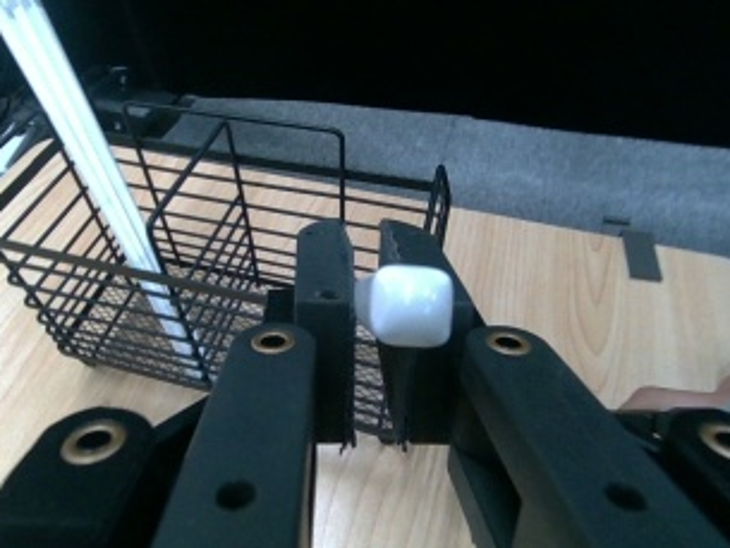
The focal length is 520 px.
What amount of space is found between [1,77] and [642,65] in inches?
70.47

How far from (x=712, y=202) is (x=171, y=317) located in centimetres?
146.4

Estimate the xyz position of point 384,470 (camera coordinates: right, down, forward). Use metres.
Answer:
(0.010, 0.106, 0.282)

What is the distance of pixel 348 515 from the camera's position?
26.7 cm

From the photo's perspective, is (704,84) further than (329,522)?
Yes

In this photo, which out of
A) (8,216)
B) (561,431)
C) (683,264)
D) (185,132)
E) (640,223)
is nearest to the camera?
(561,431)

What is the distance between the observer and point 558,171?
1.421 meters

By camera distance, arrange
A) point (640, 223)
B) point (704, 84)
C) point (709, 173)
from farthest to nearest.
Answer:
point (709, 173) > point (640, 223) > point (704, 84)

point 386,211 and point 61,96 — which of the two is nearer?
point 61,96

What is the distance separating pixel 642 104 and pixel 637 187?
0.305 meters

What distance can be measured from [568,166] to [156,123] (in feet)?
3.998

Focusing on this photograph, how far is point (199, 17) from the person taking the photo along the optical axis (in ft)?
3.850

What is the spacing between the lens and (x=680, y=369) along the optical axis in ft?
1.067

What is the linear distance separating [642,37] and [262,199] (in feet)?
3.080

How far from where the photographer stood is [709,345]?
335 millimetres

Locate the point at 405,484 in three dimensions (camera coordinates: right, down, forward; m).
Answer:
(0.021, 0.112, 0.278)

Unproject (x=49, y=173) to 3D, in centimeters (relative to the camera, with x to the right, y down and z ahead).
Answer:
(-28.3, -9.0, 44.4)

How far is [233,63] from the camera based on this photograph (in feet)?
4.140

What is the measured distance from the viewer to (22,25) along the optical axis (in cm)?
23.6

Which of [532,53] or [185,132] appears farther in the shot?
[185,132]

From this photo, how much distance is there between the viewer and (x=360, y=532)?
262 mm

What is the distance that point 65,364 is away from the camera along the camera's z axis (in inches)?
12.58

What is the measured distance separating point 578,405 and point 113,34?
1.683m
